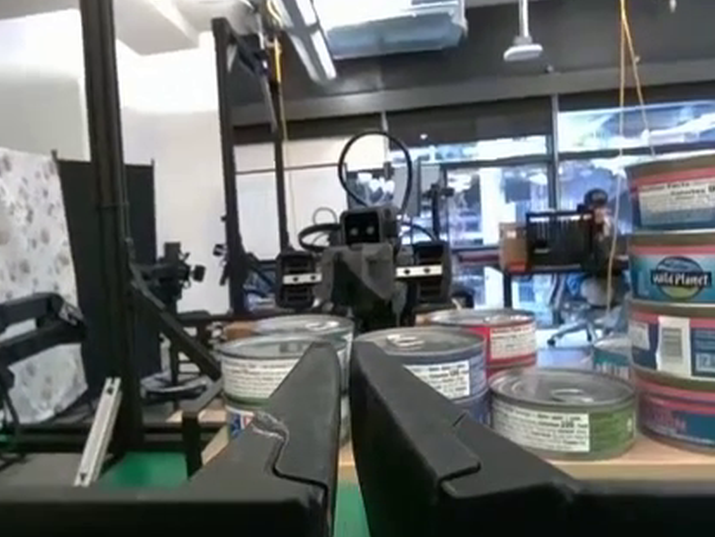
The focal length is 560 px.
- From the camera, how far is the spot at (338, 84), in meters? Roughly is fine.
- About 4.86 meters.
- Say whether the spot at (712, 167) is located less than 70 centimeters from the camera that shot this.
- Yes.
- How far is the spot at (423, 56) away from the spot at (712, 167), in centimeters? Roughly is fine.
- About 478 centimeters.
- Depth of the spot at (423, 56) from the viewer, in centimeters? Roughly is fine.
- About 477 centimeters.
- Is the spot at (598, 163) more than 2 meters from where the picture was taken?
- Yes.
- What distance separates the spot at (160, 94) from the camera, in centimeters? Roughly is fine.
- About 438 centimeters.
